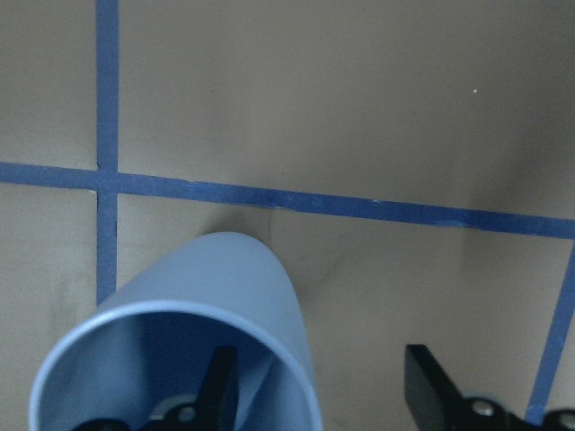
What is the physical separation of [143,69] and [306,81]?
0.241ft

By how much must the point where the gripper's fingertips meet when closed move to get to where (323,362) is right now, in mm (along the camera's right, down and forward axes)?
(7, 21, 63)

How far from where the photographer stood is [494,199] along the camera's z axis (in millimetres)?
201

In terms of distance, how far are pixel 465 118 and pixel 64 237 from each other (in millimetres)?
201

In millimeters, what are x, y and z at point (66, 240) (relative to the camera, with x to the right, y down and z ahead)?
(-110, 12, 207)

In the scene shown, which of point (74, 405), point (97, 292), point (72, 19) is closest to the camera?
point (74, 405)

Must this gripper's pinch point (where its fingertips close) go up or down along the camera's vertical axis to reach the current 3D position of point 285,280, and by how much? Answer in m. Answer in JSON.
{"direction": "up", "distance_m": 0.030}

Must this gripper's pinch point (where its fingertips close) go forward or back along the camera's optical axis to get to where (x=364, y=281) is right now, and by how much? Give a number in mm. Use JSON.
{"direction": "forward", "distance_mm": 51}

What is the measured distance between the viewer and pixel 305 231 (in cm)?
20.5

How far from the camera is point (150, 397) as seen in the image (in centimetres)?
15.6

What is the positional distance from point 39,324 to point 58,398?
0.120 meters

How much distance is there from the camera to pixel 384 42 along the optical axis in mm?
184

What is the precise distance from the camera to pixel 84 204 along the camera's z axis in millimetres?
202

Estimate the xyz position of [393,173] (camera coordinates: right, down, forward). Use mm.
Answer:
(49, -20, 198)

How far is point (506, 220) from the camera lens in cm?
20.3

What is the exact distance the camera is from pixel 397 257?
0.683 ft

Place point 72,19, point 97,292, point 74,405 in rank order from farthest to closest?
point 97,292 > point 72,19 > point 74,405

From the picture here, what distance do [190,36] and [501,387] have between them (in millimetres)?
238

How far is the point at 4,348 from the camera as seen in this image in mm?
222

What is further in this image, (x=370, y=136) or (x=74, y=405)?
(x=370, y=136)

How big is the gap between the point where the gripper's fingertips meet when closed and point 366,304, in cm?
6.2

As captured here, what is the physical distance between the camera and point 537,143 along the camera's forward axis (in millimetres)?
194

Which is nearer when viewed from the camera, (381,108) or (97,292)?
(381,108)

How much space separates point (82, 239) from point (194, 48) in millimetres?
107

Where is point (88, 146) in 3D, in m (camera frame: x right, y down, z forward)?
(-0.094, -0.032, 0.196)

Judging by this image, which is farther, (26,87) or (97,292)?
(97,292)

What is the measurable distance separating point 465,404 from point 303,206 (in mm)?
114
